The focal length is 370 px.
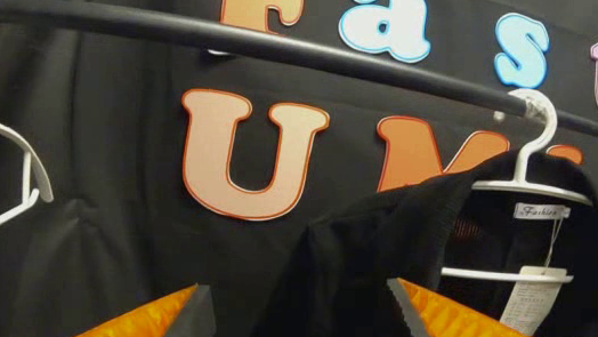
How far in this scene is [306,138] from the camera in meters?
0.771

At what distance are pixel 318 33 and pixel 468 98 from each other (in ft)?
2.080

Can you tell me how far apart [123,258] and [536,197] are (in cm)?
86.8

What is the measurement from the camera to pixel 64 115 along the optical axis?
67.2 centimetres

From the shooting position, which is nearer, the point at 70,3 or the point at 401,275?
the point at 70,3

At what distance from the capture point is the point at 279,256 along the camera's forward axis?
0.825 metres

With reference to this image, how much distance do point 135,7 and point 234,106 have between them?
39.4 cm

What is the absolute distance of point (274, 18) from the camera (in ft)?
2.595

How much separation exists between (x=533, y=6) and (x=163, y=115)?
3.536ft

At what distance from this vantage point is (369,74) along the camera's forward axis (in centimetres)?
22.3

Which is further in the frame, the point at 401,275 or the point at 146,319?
the point at 401,275

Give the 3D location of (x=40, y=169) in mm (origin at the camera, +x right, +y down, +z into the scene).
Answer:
(-260, 11, 303)

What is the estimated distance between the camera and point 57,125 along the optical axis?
2.151 ft

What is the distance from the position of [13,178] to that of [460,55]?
1.056m

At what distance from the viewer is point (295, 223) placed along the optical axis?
2.646 feet

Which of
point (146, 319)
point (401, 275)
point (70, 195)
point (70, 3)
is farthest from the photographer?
point (70, 195)

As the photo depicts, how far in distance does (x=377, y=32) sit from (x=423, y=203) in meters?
0.644

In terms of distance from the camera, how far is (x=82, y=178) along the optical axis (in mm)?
730

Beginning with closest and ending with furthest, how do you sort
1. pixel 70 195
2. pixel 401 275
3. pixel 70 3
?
pixel 70 3 → pixel 401 275 → pixel 70 195

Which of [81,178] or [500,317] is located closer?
[500,317]

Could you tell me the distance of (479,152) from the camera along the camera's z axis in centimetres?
81.9

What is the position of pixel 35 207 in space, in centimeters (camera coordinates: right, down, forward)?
(-54.6, 11.4, 61.8)

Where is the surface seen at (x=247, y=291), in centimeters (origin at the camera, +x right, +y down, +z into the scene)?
(-12.6, 34.8, 85.0)
